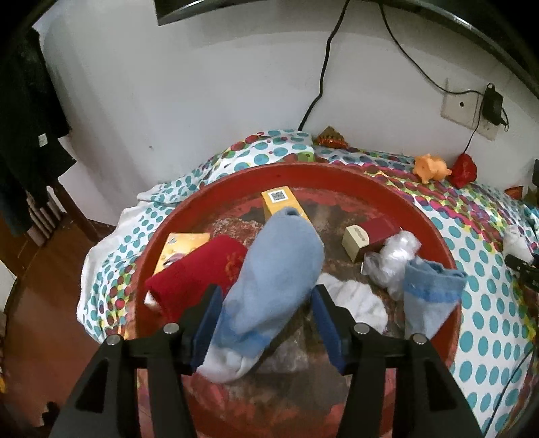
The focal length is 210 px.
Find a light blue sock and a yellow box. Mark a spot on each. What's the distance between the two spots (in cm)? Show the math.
Light blue sock: at (281, 268), depth ≈ 11.5 cm
Yellow box: at (278, 198), depth ≈ 20.4 cm
Gap in the image plane ≈ 5.4 cm
Depth gap = 20.4 − 11.5 = 8.9 cm
Distance = √(gap in the image plane² + depth gap²) = √(5.4² + 8.9²) = 10.4 cm
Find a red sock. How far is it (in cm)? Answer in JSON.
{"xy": [177, 288], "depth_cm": 12.0}
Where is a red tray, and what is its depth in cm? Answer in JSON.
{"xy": [360, 196], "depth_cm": 25.8}
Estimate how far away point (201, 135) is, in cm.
45.9
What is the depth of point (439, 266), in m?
0.121
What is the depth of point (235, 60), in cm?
29.7
